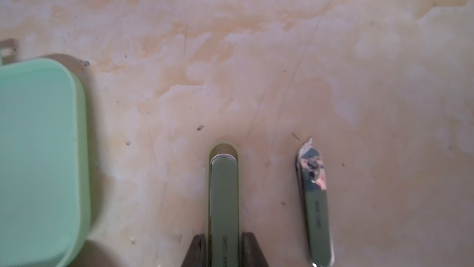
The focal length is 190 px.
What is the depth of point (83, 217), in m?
0.098
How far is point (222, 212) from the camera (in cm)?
9.2
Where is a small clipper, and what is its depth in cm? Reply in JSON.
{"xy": [308, 163], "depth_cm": 9.8}
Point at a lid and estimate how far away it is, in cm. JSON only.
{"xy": [22, 194], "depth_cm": 10.8}
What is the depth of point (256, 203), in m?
0.102
